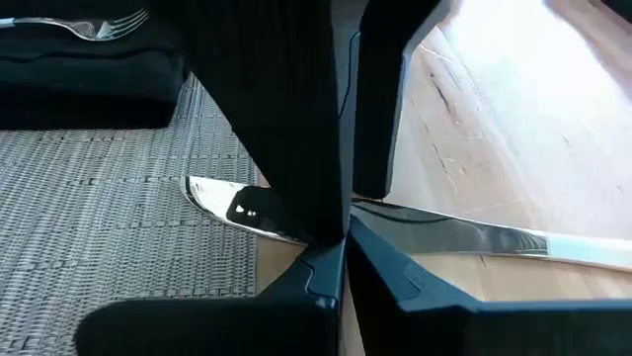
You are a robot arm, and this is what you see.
**the spot at pixel (561, 23) or the spot at pixel (230, 290) nearer to camera
Reply in plain English.**
Should be the spot at pixel (230, 290).

**the spot at pixel (469, 233) or the spot at pixel (176, 83) nearer to camera
Reply in plain English.**
Should be the spot at pixel (469, 233).

**the spot at pixel (405, 106) or the silver knife located at (464, 235) nearer to camera
Reply in plain English.**
Should be the silver knife located at (464, 235).

**How far is the spot at pixel (176, 83) away from the silver knife located at (464, 235) (cm)? Reply in plain English.**
I get 14.3 centimetres.

**camera to the spot at pixel (366, 337) distance pls
(Unit: cm) Reply in plain English.**
7.9 centimetres.

**Estimate the distance from the camera to the spot at pixel (342, 232). (Unit: cm) Reply in plain English.**
Its depth is about 8.9 centimetres.

